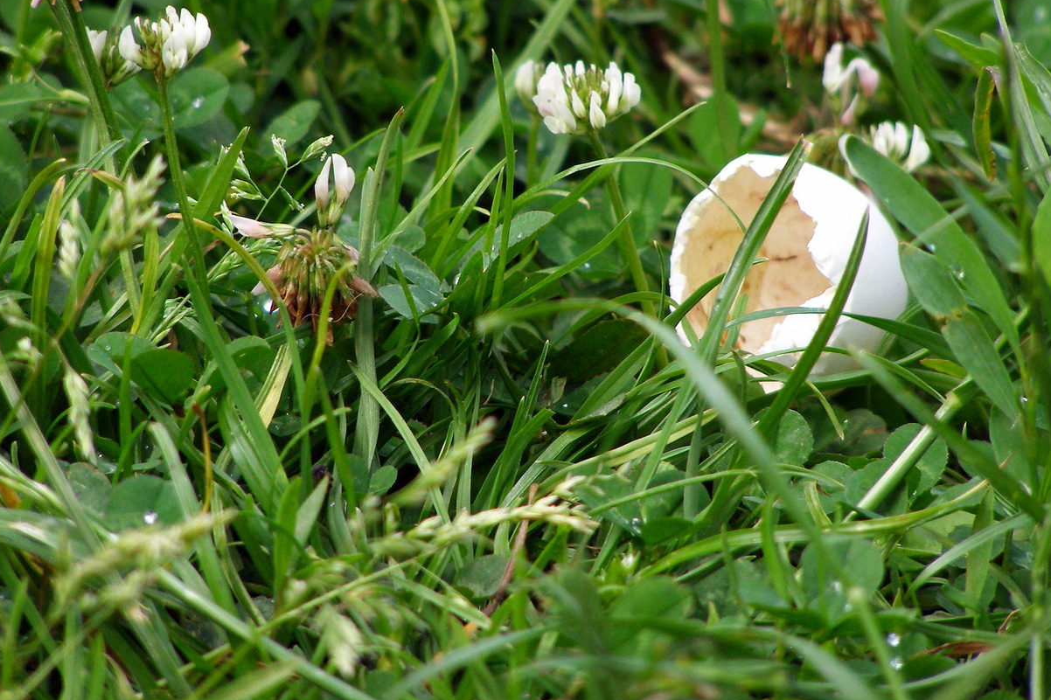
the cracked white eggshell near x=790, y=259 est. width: 27 mm
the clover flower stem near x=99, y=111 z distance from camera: 176 mm
